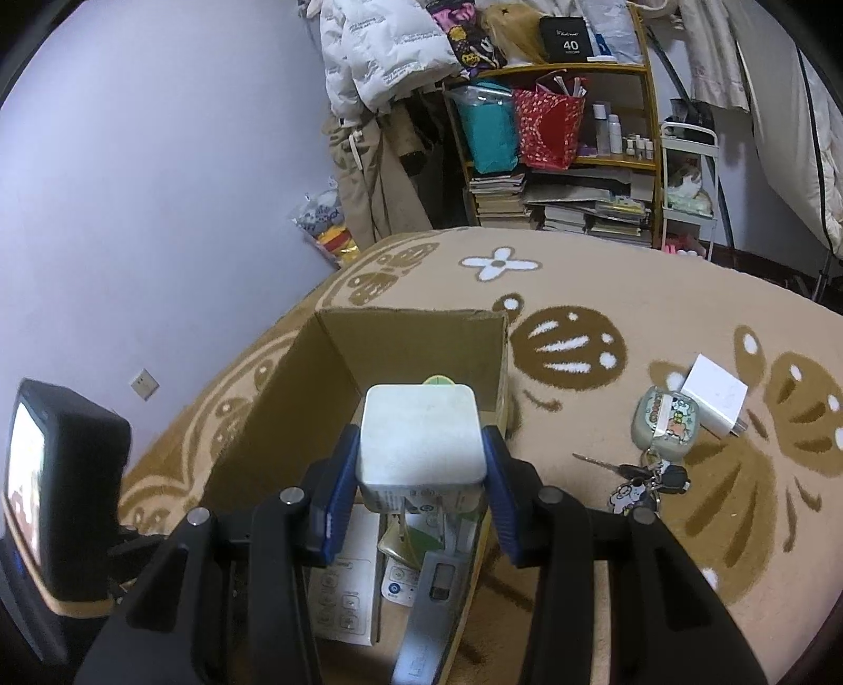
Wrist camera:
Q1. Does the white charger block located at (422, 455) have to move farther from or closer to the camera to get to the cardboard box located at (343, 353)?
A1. farther

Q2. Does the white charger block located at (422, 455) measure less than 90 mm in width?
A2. yep

